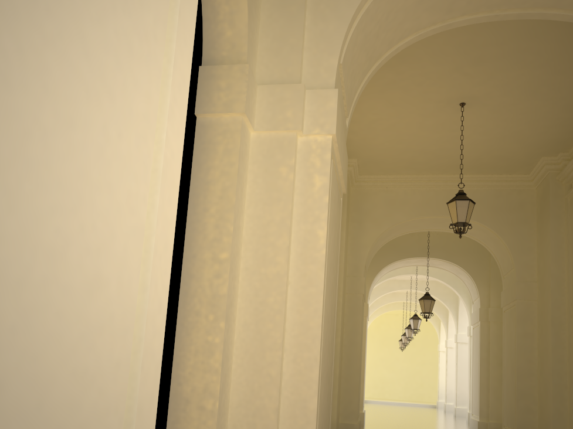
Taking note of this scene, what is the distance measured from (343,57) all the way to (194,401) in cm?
341

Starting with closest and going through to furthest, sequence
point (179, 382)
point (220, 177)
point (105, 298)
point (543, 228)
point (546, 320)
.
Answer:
point (105, 298) < point (179, 382) < point (220, 177) < point (546, 320) < point (543, 228)

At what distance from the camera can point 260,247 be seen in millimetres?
4345

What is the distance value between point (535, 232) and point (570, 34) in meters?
5.66

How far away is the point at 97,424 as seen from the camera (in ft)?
2.82

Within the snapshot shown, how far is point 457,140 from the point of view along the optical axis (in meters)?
11.2

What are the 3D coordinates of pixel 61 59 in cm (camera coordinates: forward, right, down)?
(82, -34, -23)

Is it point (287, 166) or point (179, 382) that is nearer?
point (179, 382)

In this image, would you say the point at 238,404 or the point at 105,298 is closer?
the point at 105,298

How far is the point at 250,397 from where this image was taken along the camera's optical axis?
3964 mm

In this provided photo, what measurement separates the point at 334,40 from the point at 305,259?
2028 millimetres

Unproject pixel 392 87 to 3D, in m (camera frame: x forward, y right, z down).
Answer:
(9.51, 1.86, -2.20)

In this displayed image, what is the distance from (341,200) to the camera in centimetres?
583

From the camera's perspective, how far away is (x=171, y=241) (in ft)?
3.93

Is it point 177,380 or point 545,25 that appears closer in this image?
point 177,380

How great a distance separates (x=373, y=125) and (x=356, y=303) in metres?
4.31

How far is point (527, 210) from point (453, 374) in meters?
17.8

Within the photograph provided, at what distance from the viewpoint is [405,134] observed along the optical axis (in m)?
11.1

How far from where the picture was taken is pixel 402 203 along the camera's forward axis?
1315 cm

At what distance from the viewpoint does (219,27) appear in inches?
183

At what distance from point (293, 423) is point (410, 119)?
7.82 m

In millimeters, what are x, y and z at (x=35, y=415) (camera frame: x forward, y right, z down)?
(707, -363, 287)

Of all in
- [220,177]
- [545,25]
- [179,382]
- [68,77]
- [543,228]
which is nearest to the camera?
[68,77]
